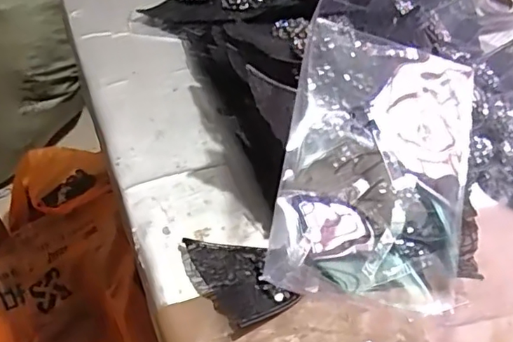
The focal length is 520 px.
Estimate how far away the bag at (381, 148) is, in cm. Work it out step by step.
Endpoints: (399, 45), (356, 297)
Actual span ≈ 24.8 cm
Apparent span = √((399 - 356)² + (297 - 45)²) = 256 px
Depth = focal length · actual span / apparent span = 520 · 24.8 / 256 = 50.4 cm
